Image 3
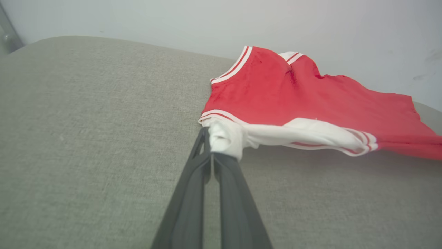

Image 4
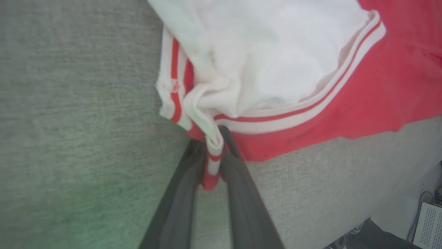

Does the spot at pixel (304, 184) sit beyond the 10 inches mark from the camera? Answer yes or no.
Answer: No
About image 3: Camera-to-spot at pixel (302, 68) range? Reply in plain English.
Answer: Depth: 13.7 inches.
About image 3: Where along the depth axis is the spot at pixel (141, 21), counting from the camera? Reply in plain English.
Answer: 19.0 inches.
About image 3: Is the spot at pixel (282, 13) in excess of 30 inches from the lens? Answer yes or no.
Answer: No
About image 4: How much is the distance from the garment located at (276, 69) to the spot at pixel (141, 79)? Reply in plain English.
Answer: That's roughly 2.6 inches.
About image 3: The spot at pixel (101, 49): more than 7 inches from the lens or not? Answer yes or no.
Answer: Yes
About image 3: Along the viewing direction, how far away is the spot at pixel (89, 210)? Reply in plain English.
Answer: Depth: 4.9 inches.
